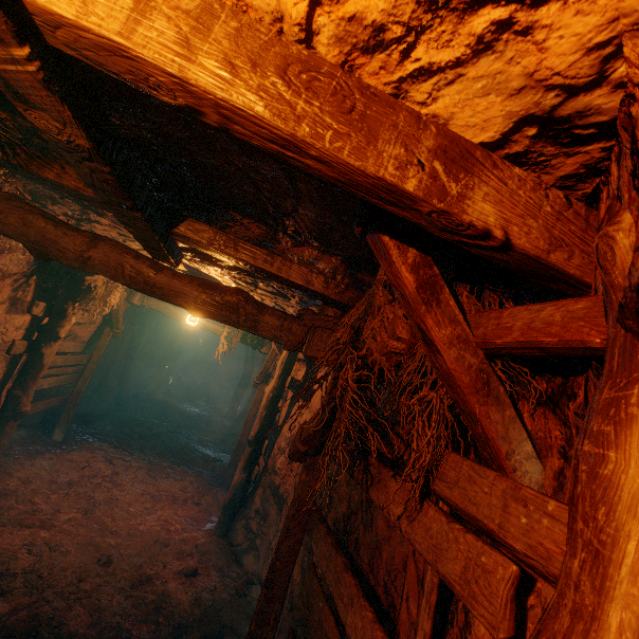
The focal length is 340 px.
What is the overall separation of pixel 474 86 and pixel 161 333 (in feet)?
55.9

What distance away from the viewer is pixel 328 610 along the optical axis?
7.55 ft

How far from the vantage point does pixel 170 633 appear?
13.6ft

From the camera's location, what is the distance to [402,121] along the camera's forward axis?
106 cm

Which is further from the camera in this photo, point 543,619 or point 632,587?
point 543,619

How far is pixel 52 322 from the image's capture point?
5.90 m

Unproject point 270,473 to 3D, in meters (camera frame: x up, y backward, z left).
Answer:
(-2.84, -6.30, 0.92)

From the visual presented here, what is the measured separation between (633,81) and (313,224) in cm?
198

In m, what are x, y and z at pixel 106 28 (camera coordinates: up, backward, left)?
(0.76, -0.87, 0.56)

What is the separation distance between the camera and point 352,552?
2856 millimetres

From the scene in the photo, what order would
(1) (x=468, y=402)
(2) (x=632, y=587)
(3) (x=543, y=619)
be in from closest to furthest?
(2) (x=632, y=587) → (3) (x=543, y=619) → (1) (x=468, y=402)

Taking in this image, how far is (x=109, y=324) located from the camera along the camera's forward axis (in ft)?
28.1

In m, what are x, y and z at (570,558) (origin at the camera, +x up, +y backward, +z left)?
(-0.61, -0.89, -0.65)

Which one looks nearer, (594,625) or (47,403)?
(594,625)

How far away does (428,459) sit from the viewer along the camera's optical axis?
173 cm

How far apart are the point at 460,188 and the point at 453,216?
0.30 ft

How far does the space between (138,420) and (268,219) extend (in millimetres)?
11133

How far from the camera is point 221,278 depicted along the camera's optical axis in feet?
17.0

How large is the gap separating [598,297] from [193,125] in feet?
6.20

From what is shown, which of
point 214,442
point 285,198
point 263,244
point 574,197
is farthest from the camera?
point 214,442

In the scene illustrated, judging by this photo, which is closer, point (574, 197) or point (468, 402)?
point (574, 197)

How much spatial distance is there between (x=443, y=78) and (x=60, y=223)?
3.35 m

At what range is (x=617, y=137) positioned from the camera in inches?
40.4
